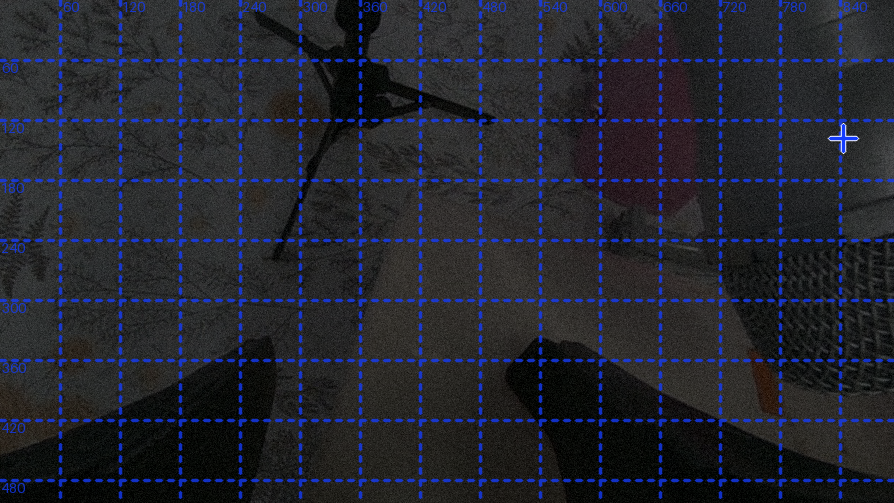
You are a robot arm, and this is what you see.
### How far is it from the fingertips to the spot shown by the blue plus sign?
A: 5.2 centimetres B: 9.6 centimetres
B

